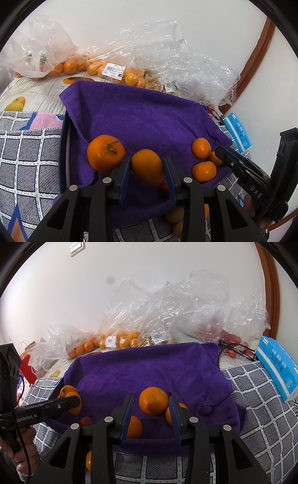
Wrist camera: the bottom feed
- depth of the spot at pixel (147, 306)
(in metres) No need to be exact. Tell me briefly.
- Relative to the camera, the spot at pixel (147, 306) sits at a depth of 0.32 metres.
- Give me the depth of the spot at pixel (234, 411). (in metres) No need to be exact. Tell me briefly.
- Seen from the camera, the spot at pixel (234, 411) lies at a depth of 0.10 metres.
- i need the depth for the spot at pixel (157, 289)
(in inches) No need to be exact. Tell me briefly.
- The spot at pixel (157, 289) sits 13 inches from the camera.
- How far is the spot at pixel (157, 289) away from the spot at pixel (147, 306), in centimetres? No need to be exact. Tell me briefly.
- distance from the spot at pixel (157, 289) to the spot at pixel (147, 306) is roughly 8 centimetres
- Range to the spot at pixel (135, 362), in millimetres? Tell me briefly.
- Along the camera's viewing axis, the spot at pixel (135, 362) is 270 millimetres out.
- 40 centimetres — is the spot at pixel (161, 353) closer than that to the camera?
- Yes.
